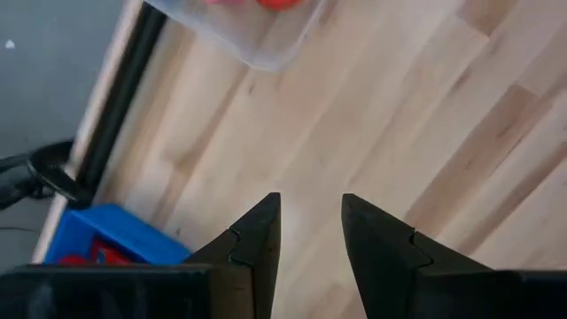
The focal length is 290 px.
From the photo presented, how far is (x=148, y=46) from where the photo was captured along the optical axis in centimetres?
29.2

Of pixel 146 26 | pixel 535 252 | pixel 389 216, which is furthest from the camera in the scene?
pixel 535 252

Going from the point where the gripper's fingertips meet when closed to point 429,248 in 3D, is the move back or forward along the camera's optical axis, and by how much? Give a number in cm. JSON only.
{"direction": "back", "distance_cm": 4.4}

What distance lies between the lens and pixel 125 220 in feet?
1.111

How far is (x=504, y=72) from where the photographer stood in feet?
0.880

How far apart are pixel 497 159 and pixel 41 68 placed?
1585 mm

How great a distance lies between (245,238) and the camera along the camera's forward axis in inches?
2.74

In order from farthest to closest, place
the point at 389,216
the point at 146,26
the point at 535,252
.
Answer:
the point at 535,252, the point at 146,26, the point at 389,216

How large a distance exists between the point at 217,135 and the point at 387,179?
0.191m

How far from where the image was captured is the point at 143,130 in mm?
325

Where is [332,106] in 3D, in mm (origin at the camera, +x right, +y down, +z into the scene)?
(49, -57, 295)

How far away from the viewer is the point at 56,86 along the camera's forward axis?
1.201m

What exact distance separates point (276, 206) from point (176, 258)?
0.950ft

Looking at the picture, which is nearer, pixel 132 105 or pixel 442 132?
pixel 442 132

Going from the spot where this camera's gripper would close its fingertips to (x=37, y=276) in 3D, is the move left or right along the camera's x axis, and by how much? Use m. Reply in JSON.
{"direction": "left", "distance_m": 0.040}

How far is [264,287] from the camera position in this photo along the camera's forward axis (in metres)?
0.074

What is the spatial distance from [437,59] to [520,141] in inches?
4.65

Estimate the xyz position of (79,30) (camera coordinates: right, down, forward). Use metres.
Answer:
(-0.822, -0.524, 1.130)

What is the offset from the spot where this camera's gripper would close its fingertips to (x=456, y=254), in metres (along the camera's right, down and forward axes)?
(0.028, 0.001, -0.047)

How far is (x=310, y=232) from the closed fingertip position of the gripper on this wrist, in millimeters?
235

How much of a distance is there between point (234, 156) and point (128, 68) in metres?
0.142

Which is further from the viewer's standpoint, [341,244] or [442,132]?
[341,244]

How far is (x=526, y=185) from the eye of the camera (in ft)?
0.960

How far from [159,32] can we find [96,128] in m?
0.128

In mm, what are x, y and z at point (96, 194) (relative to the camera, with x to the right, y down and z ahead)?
(-236, 40, 354)

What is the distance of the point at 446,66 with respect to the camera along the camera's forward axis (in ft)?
0.894

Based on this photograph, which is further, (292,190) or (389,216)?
(292,190)
